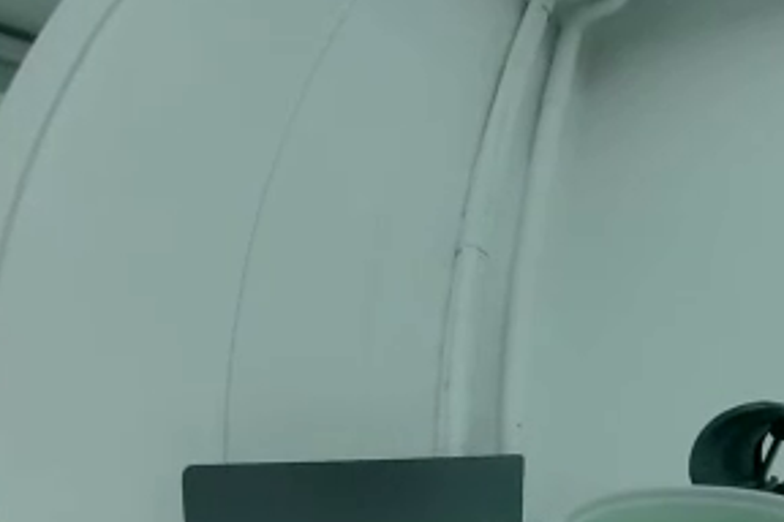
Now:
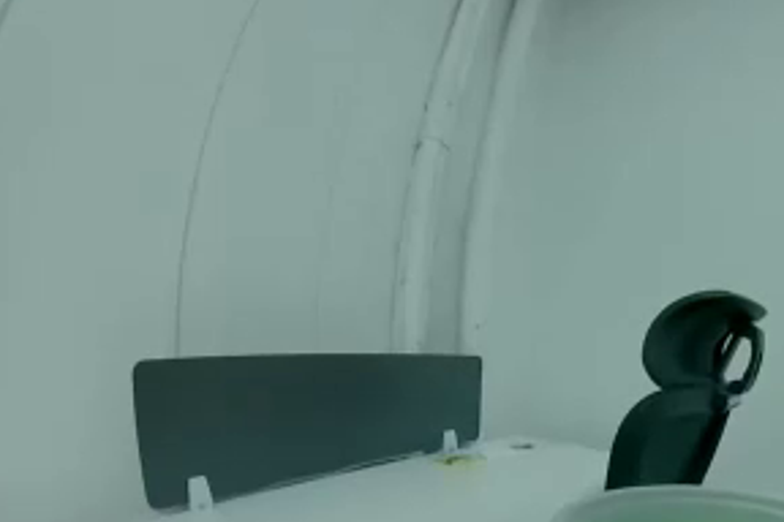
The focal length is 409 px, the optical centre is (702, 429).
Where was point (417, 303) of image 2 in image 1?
[460, 405]
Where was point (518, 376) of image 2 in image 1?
[565, 476]
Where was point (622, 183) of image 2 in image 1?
[652, 281]
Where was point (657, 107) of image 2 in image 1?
[681, 206]
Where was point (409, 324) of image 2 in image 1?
[453, 427]
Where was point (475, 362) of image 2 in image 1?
[516, 461]
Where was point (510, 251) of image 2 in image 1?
[547, 349]
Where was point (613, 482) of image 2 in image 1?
out of view
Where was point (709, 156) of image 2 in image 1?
[734, 251]
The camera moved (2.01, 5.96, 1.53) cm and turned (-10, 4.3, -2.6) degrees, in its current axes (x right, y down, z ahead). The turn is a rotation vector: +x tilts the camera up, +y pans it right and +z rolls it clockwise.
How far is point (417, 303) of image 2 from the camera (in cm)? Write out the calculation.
Same point in image 1: (460, 405)
Lens distortion: too large to triangulate
Depth by eye ≈ 85.7 cm
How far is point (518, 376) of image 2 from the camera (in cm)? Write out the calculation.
Same point in image 1: (565, 476)
Lens distortion: too large to triangulate
Depth by eye ≈ 131.4 cm
